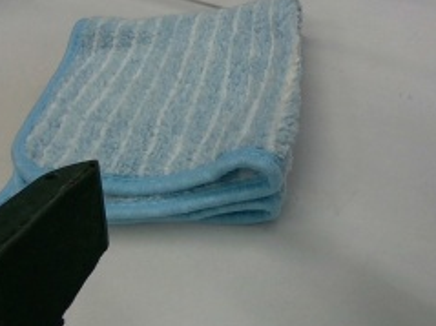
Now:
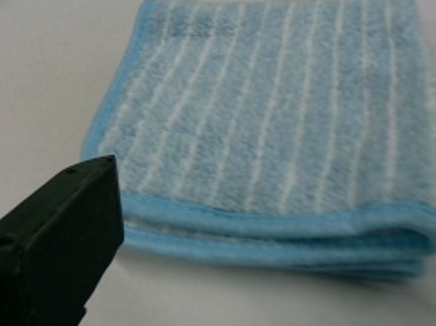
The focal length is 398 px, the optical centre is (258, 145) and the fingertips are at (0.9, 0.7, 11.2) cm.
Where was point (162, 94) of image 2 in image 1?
[84, 93]
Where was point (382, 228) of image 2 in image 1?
[229, 171]
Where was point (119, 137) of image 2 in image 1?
[46, 129]
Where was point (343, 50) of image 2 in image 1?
[236, 45]
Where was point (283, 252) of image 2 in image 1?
[166, 204]
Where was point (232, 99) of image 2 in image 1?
[141, 92]
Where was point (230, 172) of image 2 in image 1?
[130, 146]
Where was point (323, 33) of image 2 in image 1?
[223, 35]
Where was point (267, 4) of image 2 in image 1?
[180, 15]
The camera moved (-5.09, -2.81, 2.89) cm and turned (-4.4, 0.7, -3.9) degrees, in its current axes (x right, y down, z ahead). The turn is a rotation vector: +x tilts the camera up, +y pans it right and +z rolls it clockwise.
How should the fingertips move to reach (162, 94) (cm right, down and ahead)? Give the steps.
Same point in image 1: (84, 93)
Lens distortion: small
Corrected for the turn = (84, 93) rotated by (4.4, -0.7, 3.9) degrees = (81, 49)
Parallax in x = 81 - 162 = -81 px
Pixels from centre = 81 - 258 = -177 px
Depth = (focal length * move right - pixels from centre * move ahead) / parallax = (398 * (-5.09) - (-177) * 2.89) / (-81) = (-2025.82 - (-511.53)) / (-81) = -1514.29 / (-81) = 18.7 cm
Right of the camera = (x - centre x) * depth / focal length = (162 - 258) * 18.7 / 398 = -4.5 cm
Down from the camera = (y - centre y) * depth / focal length = (94 - 145) * 18.7 / 398 = -2.4 cm
From the fingertips = (right, down, depth) - fingertips = (-4.5, -2.4, 18.7) - (0.9, 0.7, 11.2) = (-5.4, -3.1, 7.5) cm
Between the fingers? no
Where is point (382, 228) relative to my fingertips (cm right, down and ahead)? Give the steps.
Same point in image 1: (229, 171)
Lens distortion: small
Corrected for the turn = (229, 171) rotated by (4.4, -0.7, 3.9) degrees = (224, 138)
Parallax in x = 224 - 382 = -158 px
Pixels from centre = 224 - 258 = -34 px
Depth = (focal length * move right - pixels from centre * move ahead) / parallax = (398 * (-5.09) - (-34) * 2.89) / (-158) = (-2025.82 - (-98.26)) / (-158) = -1927.56 / (-158) = 12.2 cm
Right of the camera = (x - centre x) * depth / focal length = (382 - 258) * 12.2 / 398 = 3.8 cm
Down from the camera = (y - centre y) * depth / focal length = (228 - 145) * 12.2 / 398 = 2.5 cm
From the fingertips = (right, down, depth) - fingertips = (3.8, 2.5, 12.2) - (0.9, 0.7, 11.2) = (2.9, 1.8, 1.0) cm
Between the fingers? no
